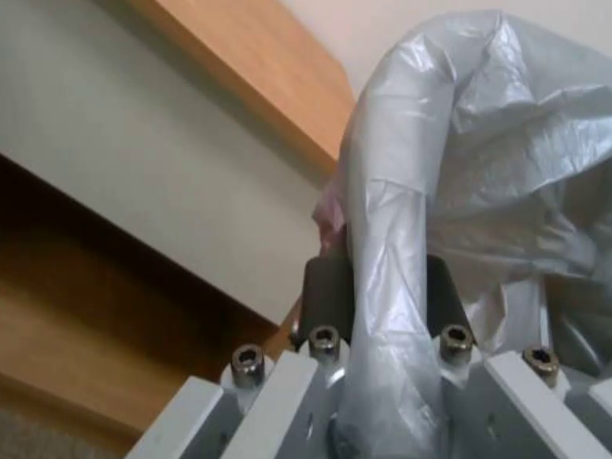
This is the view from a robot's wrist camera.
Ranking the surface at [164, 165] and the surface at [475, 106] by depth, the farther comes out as the surface at [164, 165].
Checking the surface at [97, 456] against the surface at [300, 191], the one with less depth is the surface at [300, 191].
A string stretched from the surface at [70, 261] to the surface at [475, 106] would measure 59 centimeters.
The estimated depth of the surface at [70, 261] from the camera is 57 centimeters.
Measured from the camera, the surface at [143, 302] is 61 centimeters away.
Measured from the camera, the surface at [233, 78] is 29 centimeters away.
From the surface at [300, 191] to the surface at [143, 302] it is 37 centimeters.
